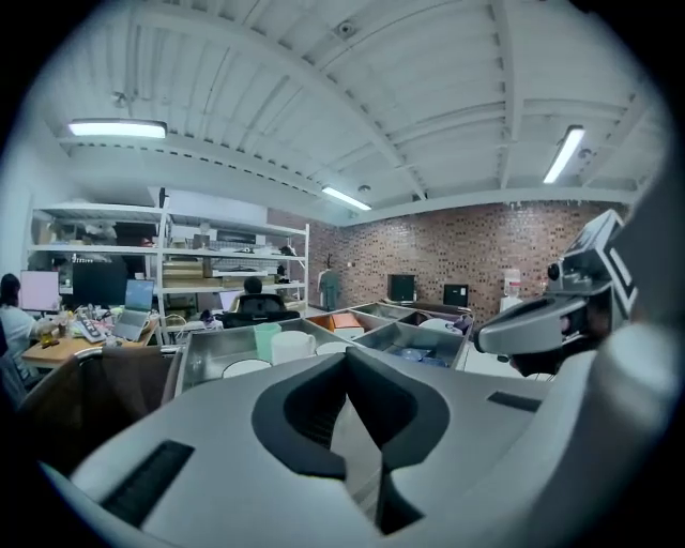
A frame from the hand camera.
When you look at this photo, can you tell me which of the two, the point at (300, 198) or the point at (352, 127), is positioned farther away from the camera that took it?
The point at (300, 198)
Who is nearer to the camera, the point at (315, 193) or the mugs at (290, 345)?
The mugs at (290, 345)
How far back from the lens is the point at (252, 201)?
2.48m
Quick one: the point at (459, 239) or the point at (224, 306), which is farther out from the camera?
The point at (459, 239)
how far away is the point at (283, 186) from the camera in this shot
2.77m
Between the point at (224, 306) and the mugs at (290, 345), how far is it?
1.70m
